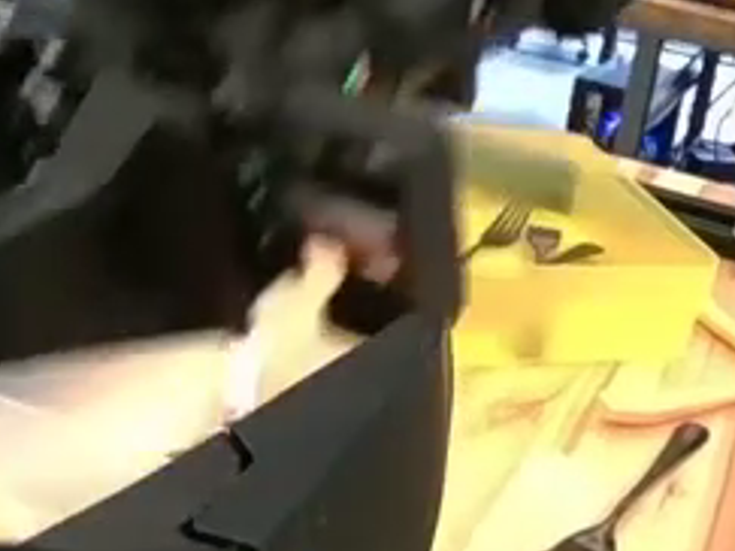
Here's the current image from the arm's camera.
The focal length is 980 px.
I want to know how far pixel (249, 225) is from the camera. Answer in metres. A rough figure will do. 0.21 m
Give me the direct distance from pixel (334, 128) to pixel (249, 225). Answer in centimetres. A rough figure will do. 3 cm
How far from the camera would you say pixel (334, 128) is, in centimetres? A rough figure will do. 19 cm
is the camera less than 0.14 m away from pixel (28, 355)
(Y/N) N
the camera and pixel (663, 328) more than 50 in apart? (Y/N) N
